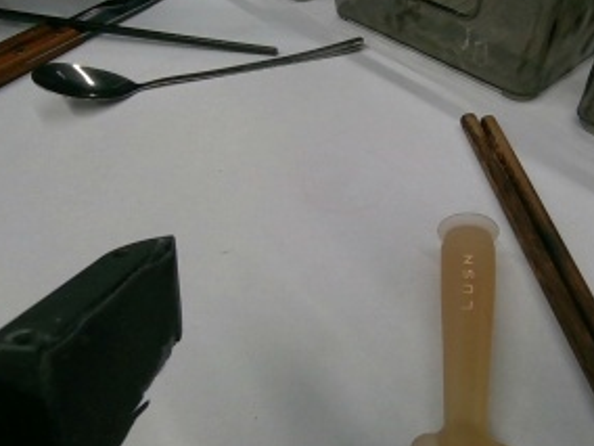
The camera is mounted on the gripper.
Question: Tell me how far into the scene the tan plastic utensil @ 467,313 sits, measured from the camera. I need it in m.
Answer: approximately 0.131 m

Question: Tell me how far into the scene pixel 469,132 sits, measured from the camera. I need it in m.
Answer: approximately 0.197 m

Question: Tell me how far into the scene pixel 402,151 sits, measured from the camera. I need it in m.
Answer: approximately 0.200 m

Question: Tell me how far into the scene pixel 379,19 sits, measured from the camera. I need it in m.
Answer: approximately 0.259 m

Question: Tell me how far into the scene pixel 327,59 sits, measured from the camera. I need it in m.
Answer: approximately 0.261 m

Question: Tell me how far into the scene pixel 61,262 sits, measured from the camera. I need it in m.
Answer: approximately 0.195 m

